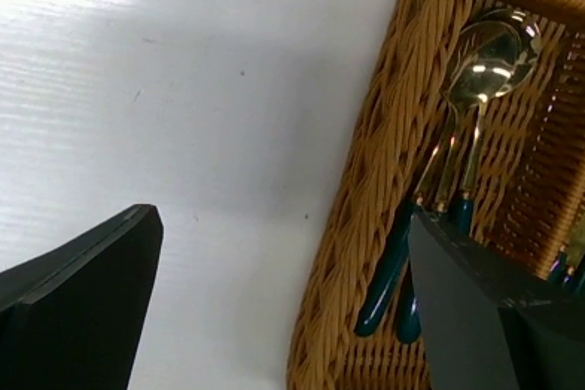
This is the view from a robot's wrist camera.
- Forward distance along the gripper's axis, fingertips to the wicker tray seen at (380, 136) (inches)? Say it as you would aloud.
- Four inches.
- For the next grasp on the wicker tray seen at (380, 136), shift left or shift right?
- Right.
